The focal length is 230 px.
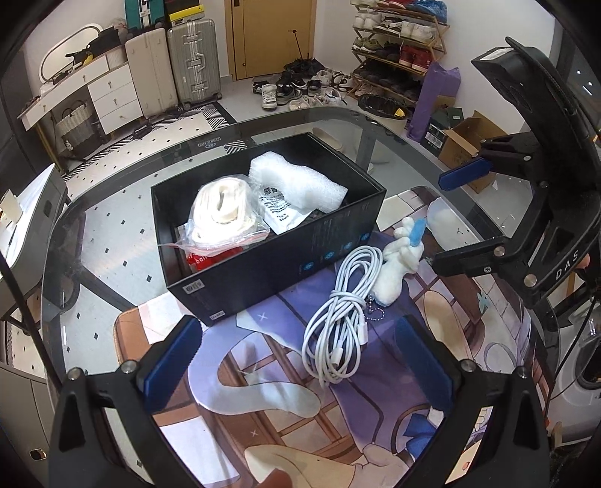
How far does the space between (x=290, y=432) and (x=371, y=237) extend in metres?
0.203

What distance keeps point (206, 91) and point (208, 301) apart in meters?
1.811

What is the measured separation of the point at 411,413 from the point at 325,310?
0.123m

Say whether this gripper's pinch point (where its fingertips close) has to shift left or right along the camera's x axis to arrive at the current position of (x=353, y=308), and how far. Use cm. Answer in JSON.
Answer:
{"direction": "right", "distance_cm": 4.2}

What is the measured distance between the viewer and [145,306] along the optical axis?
0.183m

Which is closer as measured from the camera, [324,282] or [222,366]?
[222,366]

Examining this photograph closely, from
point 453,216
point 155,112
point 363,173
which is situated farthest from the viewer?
point 155,112

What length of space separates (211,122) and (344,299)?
146.4 cm

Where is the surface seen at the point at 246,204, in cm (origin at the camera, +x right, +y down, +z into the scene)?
(-3.9, -3.3, 16.5)

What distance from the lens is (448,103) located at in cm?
97.5

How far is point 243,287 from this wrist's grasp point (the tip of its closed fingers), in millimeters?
50

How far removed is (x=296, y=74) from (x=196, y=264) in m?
2.092

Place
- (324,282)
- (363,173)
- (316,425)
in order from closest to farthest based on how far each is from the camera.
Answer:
1. (316,425)
2. (363,173)
3. (324,282)

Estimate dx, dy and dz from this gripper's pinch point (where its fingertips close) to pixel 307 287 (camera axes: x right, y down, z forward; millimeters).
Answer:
(8, -1, 73)

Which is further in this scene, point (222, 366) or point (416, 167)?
point (416, 167)

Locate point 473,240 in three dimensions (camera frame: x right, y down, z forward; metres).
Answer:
(0.238, -0.012, 0.248)

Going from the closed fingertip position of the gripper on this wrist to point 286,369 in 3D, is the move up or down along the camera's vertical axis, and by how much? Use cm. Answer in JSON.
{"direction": "down", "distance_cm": 5.9}

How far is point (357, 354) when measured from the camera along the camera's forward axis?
15.8cm

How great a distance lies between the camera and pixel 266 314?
18.9 centimetres

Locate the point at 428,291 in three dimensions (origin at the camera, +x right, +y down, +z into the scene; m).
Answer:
(0.133, 0.043, 0.206)

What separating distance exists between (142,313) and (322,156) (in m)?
0.240

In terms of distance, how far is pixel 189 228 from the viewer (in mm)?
150

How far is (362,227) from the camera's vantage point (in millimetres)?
195

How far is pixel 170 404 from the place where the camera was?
0.138 m

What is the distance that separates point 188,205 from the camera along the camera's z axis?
8.26 inches

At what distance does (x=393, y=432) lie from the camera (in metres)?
0.133

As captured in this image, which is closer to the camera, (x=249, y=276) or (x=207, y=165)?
(x=249, y=276)
